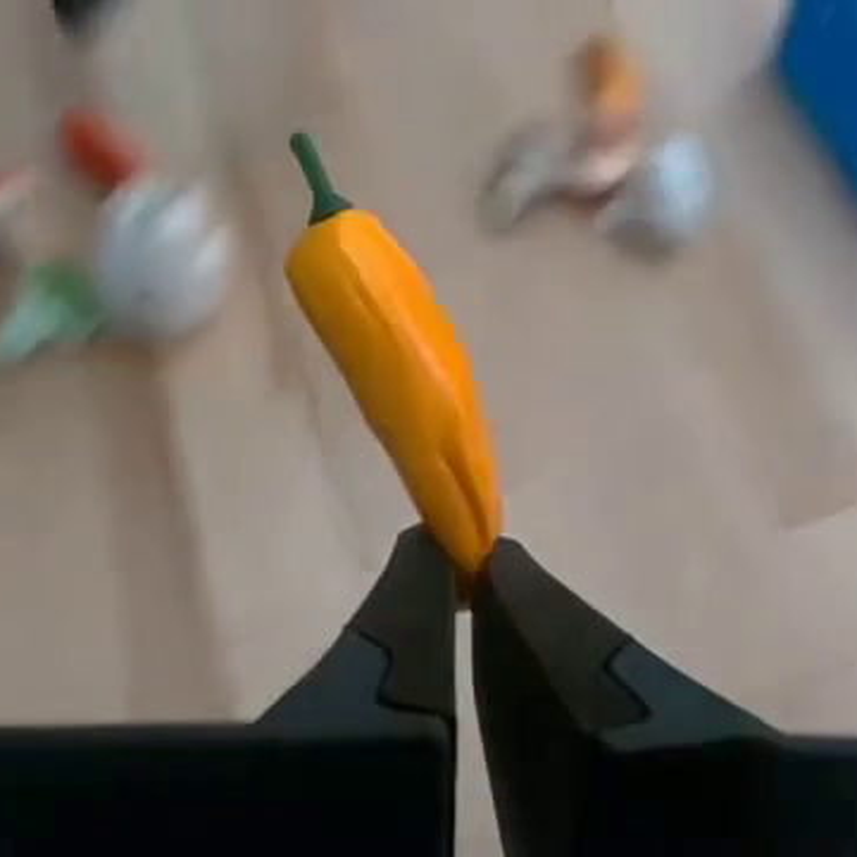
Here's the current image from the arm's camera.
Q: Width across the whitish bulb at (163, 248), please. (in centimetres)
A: It measures about 3.9 centimetres.
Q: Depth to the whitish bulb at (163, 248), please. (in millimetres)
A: That's 229 millimetres.
